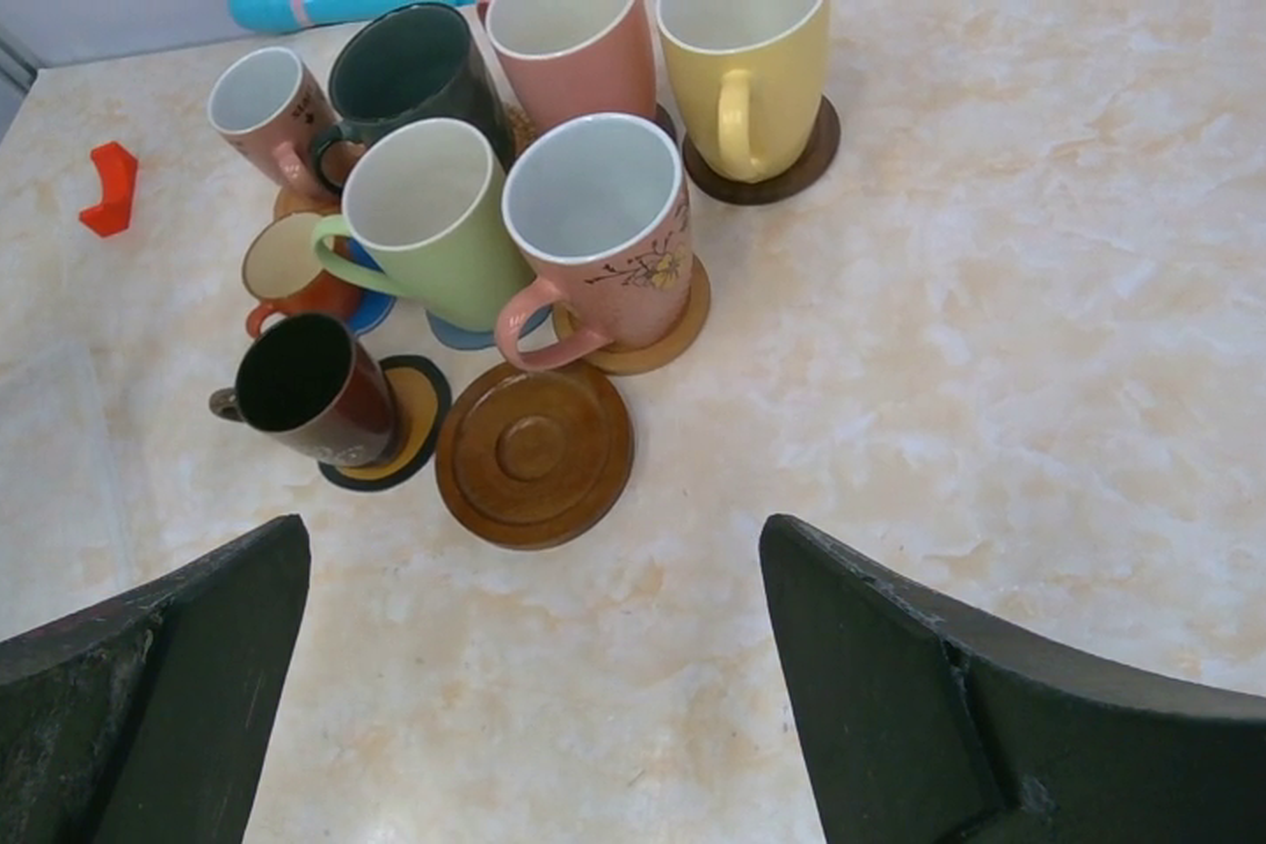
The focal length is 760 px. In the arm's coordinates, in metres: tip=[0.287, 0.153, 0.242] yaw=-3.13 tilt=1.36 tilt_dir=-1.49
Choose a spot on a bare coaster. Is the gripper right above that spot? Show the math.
Bare coaster: pixel (533, 524)
Going straight down, the gripper lands at: (695, 696)
Offset right in the picture ≈ -0.073 m
Offset up in the picture ≈ 0.086 m
Picture right, in the arm's axes = (cos(yaw), sin(yaw)) = (cos(-3.13), sin(-3.13)) = (-1.000, -0.012)
Picture up, in the arm's axes = (-sin(yaw), cos(yaw)) = (0.012, -1.000)
Move = offset right · picture right + offset up · picture up = -0.073 · (-1.000, -0.012) + 0.086 · (0.012, -1.000) = (0.074, -0.085) m
Target = tip + move = (0.287, 0.153) + (0.074, -0.085) = (0.361, 0.068) m
Length of the move = √(0.074² + (-0.085)²) = 0.113 m
Lined up (within 0.02 m)? 0.113 ≥ 0.02, so no
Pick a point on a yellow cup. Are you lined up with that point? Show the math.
Yellow cup: pixel (741, 72)
Going straight down, the gripper lands at: (695, 696)
Offset right in the picture ≈ 0.060 m
Offset up in the picture ≈ 0.253 m
Picture right, in the arm's axes = (cos(yaw), sin(yaw)) = (cos(-3.13), sin(-3.13)) = (-1.000, -0.012)
Picture up, in the arm's axes = (-sin(yaw), cos(yaw)) = (0.012, -1.000)
Move = offset right · picture right + offset up · picture up = 0.060 · (-1.000, -0.012) + 0.253 · (0.012, -1.000) = (-0.057, -0.254) m
Target = tip + move = (0.287, 0.153) + (-0.057, -0.254) = (0.230, -0.101) m
Length of the move = √((-0.057)² + (-0.254)²) = 0.260 m
Lined up (within 0.02 m)? 0.260 ≥ 0.02, so no
